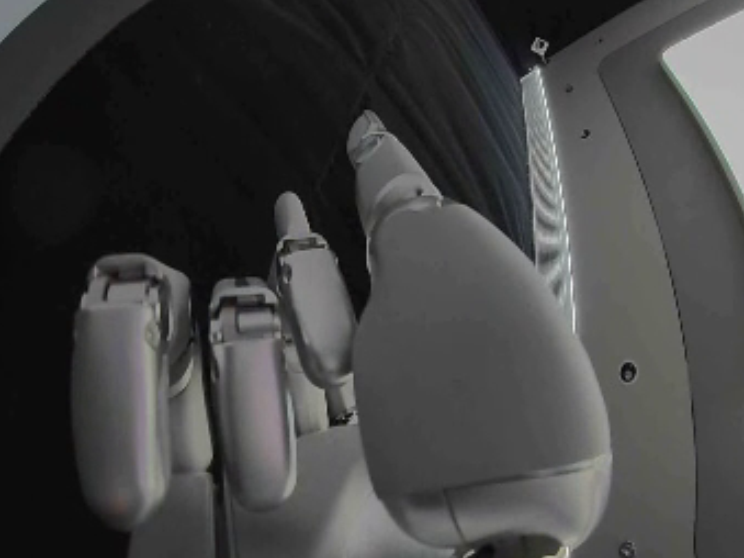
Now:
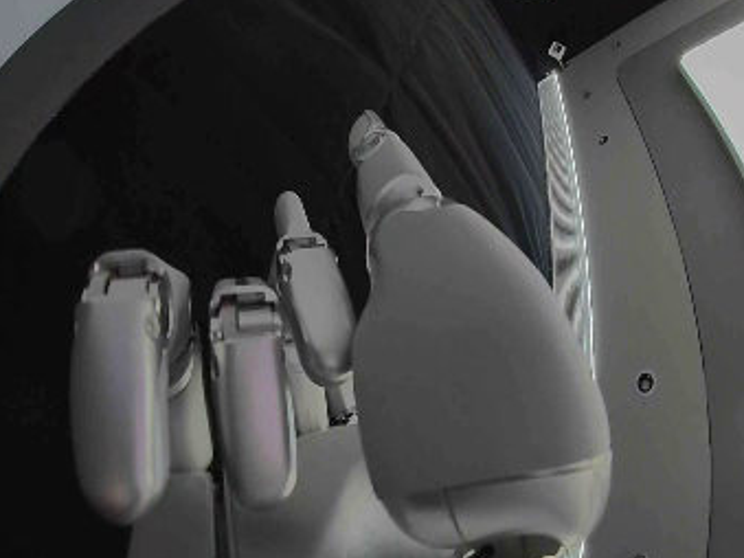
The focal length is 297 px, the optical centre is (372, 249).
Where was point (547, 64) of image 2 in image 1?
[530, 60]
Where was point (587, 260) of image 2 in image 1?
[569, 255]
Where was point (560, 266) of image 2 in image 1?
[543, 261]
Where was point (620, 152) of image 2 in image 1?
[601, 147]
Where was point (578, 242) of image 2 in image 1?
[560, 238]
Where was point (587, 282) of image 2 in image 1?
[569, 277]
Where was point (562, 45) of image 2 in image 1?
[545, 40]
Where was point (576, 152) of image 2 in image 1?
[558, 148]
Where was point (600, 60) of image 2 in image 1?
[582, 56]
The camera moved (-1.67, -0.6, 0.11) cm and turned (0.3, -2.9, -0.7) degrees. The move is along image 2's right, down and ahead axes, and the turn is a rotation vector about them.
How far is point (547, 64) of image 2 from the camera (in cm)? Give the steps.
Match in image 1: (530, 60)
Lens distortion: too large to triangulate
Depth by eye ~ 257.1 cm
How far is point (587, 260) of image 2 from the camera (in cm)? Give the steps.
Match in image 1: (569, 255)
Lens distortion: too large to triangulate
Depth by eye ~ 140.9 cm
